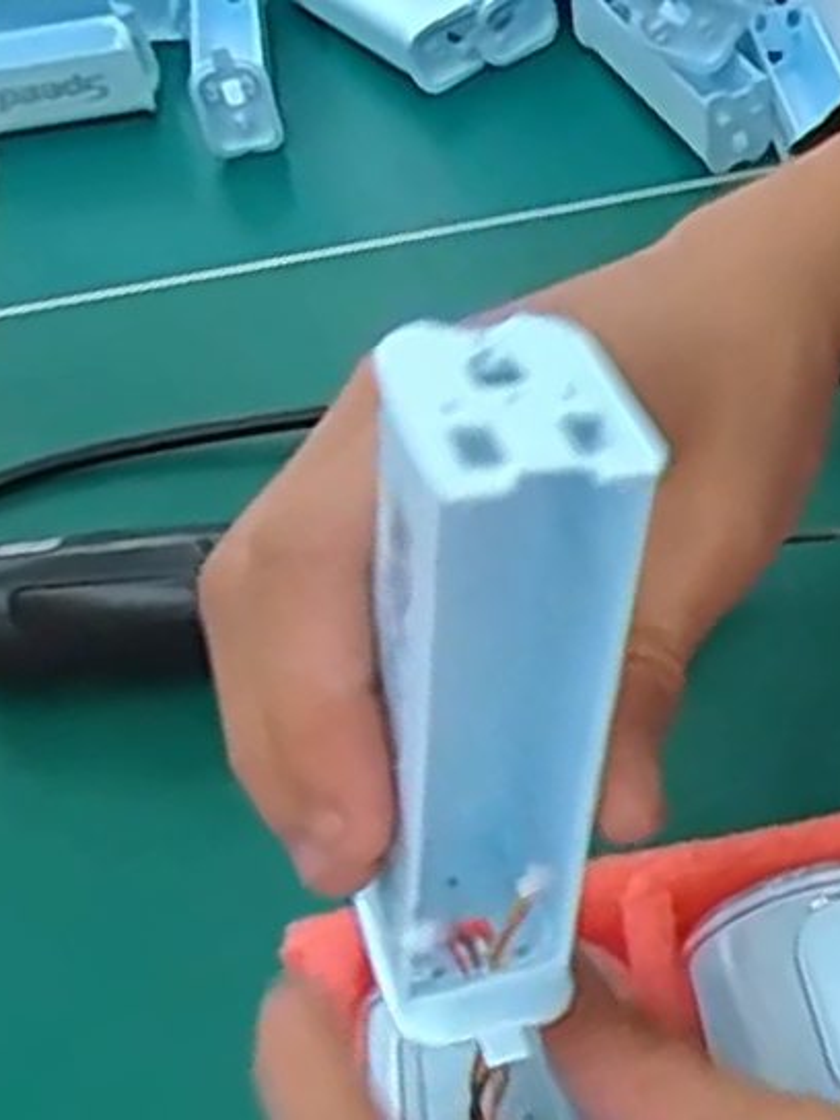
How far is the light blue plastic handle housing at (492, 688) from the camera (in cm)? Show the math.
Endpoints: (524, 314), (501, 1061)
Actual size ≈ 9.4 cm
Size in pixels = √((524 - 501)² + (1061 - 314)²) = 747 px
Focal length ≈ 1460 px
Depth = focal length · actual size / size in pixels = 1460 · 9.4 / 747 = 18.4 cm
